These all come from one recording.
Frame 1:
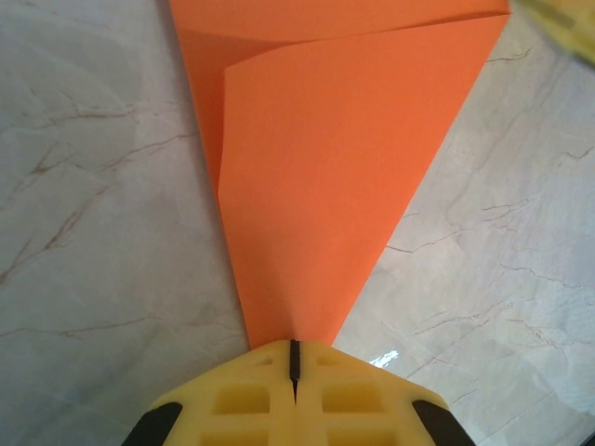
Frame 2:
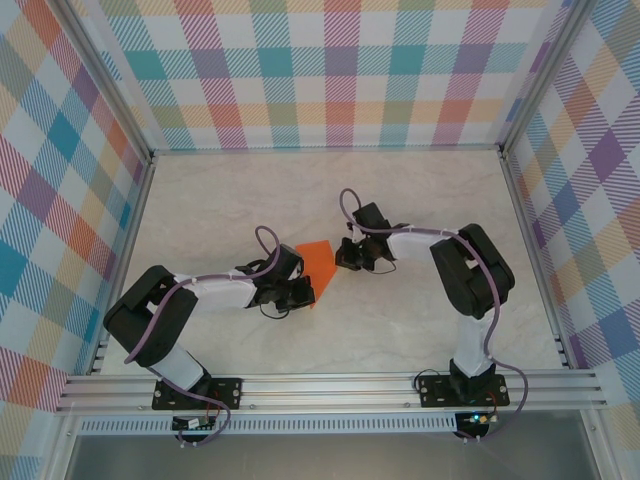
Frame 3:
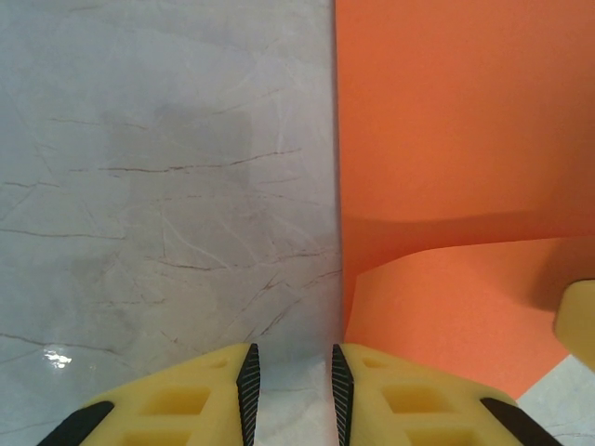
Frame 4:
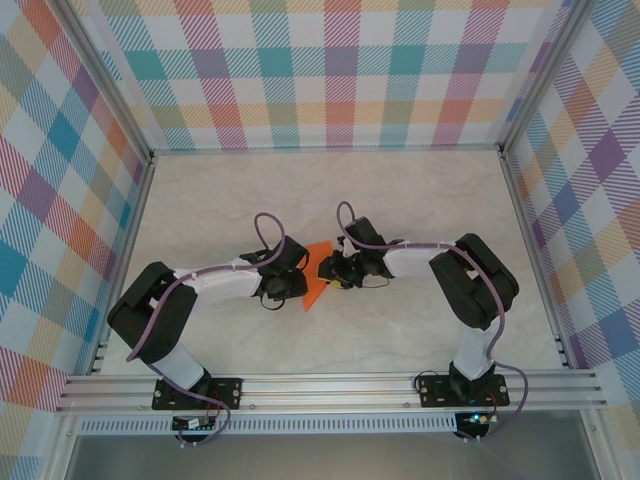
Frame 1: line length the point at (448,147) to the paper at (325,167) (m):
0.05
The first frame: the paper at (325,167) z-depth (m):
0.08
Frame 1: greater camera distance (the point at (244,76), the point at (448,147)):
point at (448,147)
